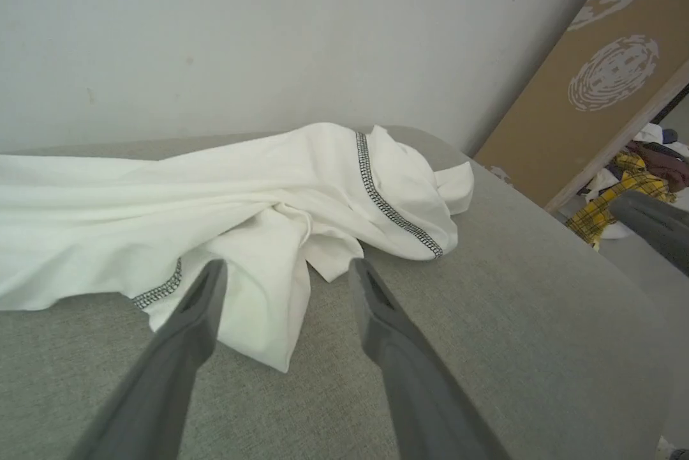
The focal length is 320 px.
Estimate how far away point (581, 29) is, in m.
0.617
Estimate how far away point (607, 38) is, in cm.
58.9
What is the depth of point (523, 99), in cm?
75.7
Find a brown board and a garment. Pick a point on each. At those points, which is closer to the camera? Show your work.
Brown board: at (589, 96), depth ≈ 63.8 cm
Garment: at (148, 210), depth ≈ 18.4 cm
Comparison: 18.4 < 63.8
Closer: garment
